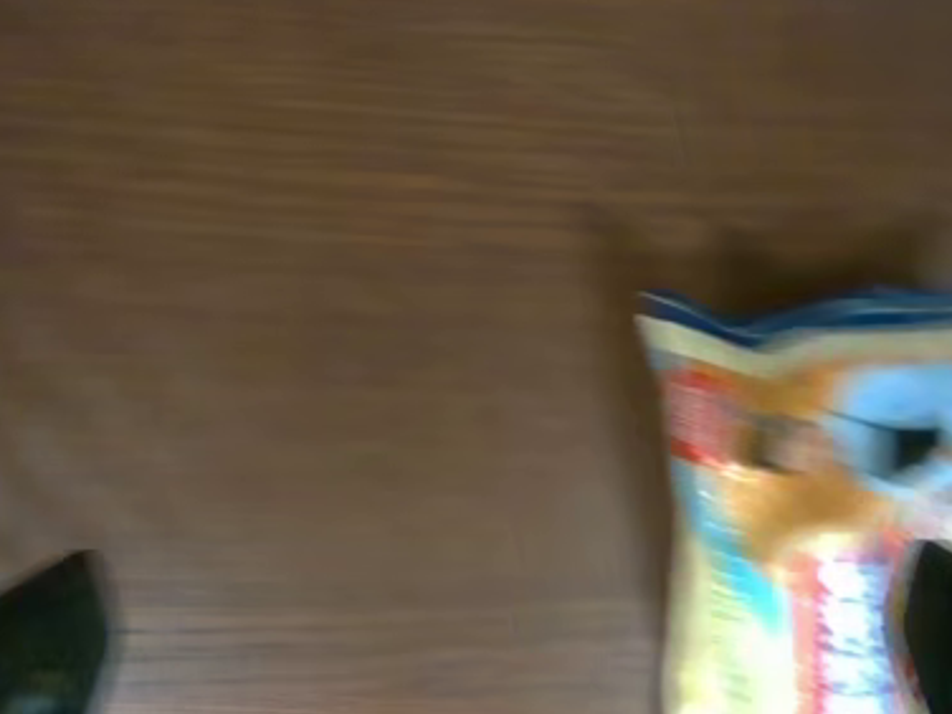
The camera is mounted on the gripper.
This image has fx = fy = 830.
forward distance from the fingertips along the gripper's pointing direction to the yellow snack bag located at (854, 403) = 5.3in.
the yellow snack bag sideways distance from gripper = 4.0in right.
